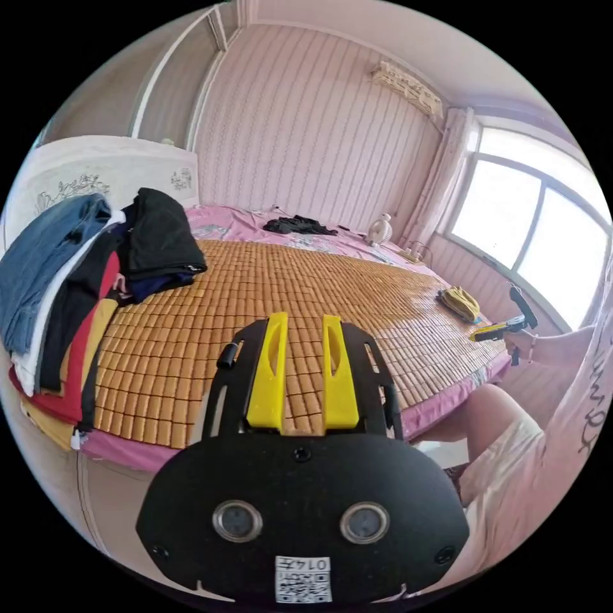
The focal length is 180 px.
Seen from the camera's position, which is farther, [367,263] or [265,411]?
[367,263]

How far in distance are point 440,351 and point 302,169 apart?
1940mm

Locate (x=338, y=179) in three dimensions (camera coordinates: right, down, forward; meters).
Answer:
(0.307, -1.445, 1.630)

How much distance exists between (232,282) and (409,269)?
1.26 metres

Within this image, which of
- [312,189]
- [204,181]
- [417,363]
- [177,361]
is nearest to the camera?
[177,361]

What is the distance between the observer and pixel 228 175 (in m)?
1.36

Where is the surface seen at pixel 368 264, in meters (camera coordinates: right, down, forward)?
(0.342, -0.281, 1.001)

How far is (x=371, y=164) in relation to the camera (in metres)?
1.54

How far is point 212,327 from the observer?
0.36 m

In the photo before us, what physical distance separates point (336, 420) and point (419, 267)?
67.70 inches

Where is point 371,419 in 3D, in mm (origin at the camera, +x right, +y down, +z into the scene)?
(24, 42, 61)

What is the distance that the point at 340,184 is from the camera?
5.497ft

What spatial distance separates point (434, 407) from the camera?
1.113 feet

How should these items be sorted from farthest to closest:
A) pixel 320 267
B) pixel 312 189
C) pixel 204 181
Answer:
pixel 312 189
pixel 204 181
pixel 320 267

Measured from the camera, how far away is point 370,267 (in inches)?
38.16

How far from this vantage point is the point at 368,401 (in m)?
0.07

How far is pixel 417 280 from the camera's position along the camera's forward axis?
41.44 inches

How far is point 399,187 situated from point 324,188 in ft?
3.27

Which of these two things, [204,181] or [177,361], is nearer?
[177,361]

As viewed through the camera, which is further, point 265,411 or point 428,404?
point 428,404

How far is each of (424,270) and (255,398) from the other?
5.630ft

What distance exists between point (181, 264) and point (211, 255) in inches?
10.48

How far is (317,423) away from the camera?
260mm
